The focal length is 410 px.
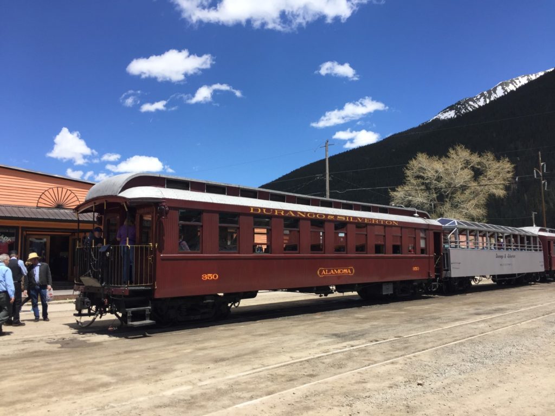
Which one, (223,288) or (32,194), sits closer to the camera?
(223,288)

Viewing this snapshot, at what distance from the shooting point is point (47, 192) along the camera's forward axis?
59.0 ft

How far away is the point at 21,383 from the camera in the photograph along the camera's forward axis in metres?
5.48

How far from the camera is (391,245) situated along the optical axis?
15.3 metres

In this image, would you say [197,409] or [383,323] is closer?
[197,409]

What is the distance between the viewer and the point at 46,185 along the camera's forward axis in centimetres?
1806

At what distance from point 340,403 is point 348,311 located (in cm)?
867

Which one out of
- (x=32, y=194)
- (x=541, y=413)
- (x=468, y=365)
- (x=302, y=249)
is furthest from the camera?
(x=32, y=194)

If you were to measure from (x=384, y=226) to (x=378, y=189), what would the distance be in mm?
64431

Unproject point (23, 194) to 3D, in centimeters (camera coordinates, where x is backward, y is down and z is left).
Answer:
(-1736, -58, 1069)

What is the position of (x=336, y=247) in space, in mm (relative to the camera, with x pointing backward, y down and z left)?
(-13219, 1277, -1886)

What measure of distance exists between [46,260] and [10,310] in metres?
9.97

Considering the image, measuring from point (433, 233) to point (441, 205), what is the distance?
26.1 metres

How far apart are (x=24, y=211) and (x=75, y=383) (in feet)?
43.4

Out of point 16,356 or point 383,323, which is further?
point 383,323

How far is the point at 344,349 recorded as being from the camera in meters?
7.49

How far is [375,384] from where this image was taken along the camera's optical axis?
17.7 feet

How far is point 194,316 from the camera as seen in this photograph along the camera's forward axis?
1023 centimetres

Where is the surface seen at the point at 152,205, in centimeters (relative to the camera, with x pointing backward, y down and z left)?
(-935, -6, 283)

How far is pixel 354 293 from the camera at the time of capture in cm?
1980

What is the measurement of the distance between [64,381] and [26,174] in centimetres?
1478

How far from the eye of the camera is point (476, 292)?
20.4 meters

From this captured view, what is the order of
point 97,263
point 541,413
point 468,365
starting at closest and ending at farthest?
point 541,413
point 468,365
point 97,263
